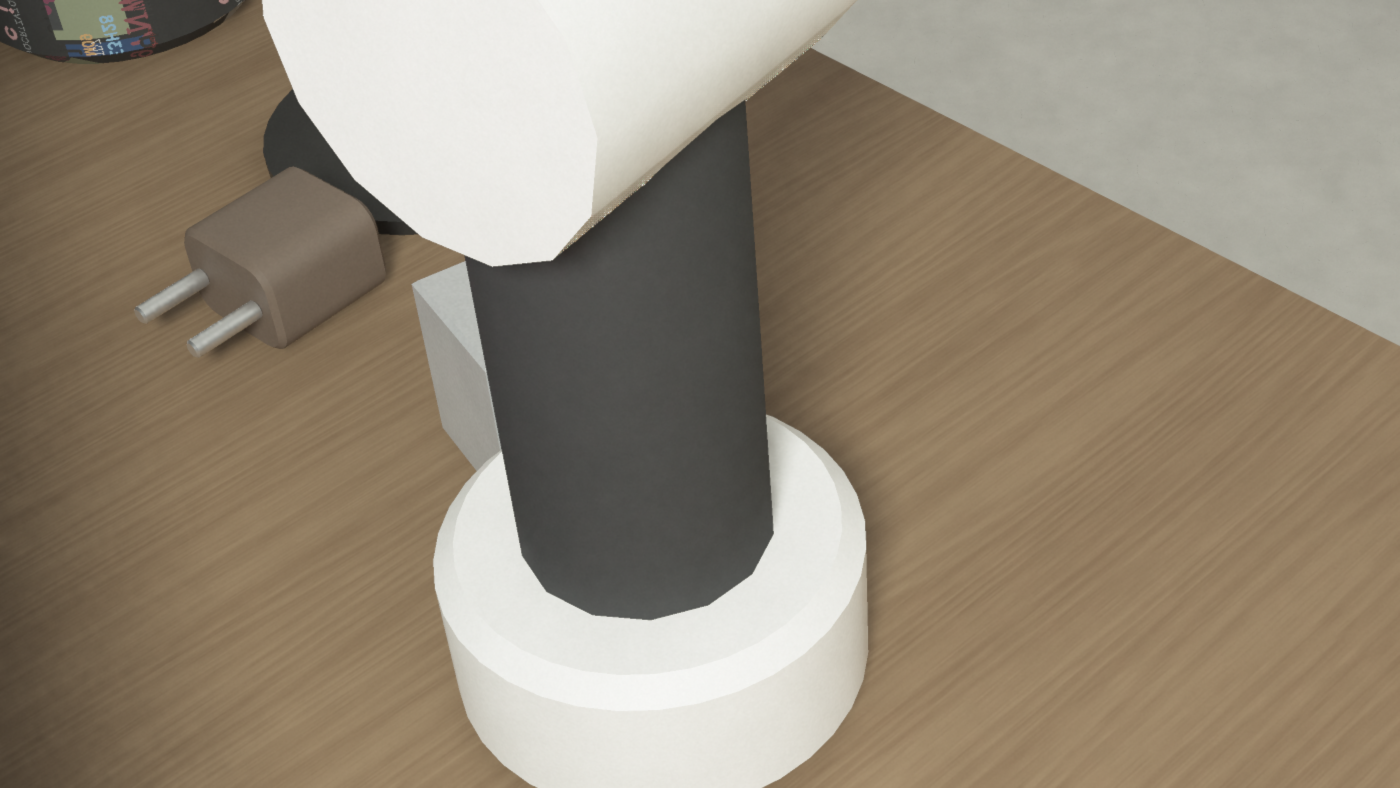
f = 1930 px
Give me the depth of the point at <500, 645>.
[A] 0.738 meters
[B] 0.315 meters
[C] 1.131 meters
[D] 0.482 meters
B

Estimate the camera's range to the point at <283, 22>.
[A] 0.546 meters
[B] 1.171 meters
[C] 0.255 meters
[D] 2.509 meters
C

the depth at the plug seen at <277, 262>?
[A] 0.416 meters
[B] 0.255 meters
A

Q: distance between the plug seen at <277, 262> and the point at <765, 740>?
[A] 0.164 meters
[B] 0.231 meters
A

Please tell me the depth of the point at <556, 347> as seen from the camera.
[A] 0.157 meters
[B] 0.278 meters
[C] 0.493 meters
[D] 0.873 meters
B

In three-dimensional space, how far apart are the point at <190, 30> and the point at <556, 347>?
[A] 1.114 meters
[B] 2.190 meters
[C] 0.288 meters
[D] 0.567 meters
C

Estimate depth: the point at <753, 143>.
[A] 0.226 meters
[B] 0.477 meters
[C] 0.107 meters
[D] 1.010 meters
B

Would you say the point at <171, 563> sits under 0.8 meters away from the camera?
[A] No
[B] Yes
B

